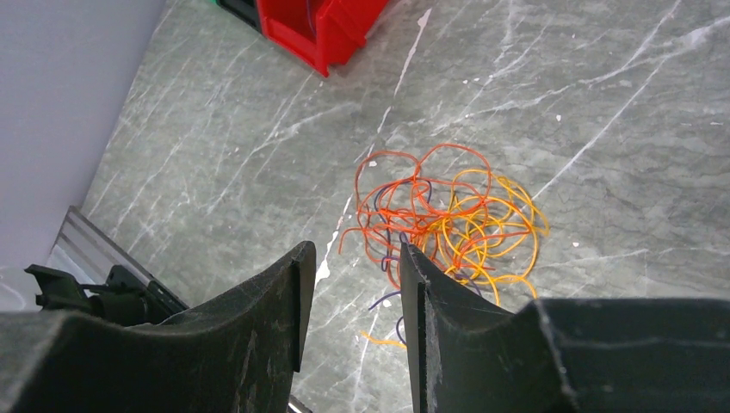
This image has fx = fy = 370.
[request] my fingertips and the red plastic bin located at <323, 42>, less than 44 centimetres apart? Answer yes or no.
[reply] Yes.
